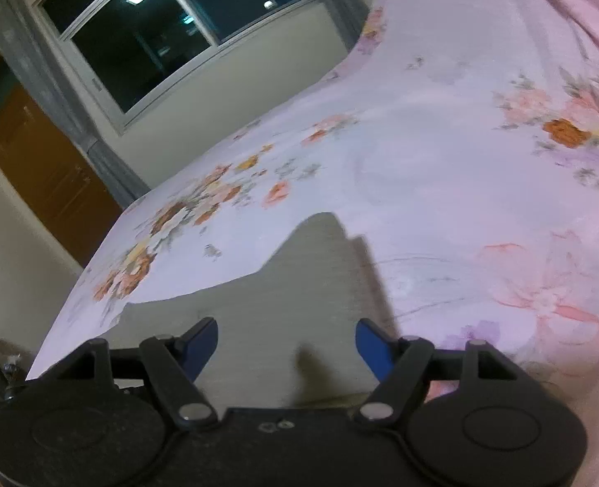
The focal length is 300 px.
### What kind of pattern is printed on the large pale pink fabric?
A floral pattern

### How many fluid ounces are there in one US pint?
16 fluid ounces

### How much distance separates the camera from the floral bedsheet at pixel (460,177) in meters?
0.29m.

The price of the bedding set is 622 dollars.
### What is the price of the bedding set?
The bedding set costs 622 dollars.

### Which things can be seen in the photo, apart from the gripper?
A patterned sheet, a grey-green piece of cloth, a window, curtains and a brown door-like panel are in view.

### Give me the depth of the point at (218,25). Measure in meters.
1.60m.

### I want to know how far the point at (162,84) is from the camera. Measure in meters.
1.74m.

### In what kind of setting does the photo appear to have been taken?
It appears to have been taken indoors, in a room with a window that is dark outside.

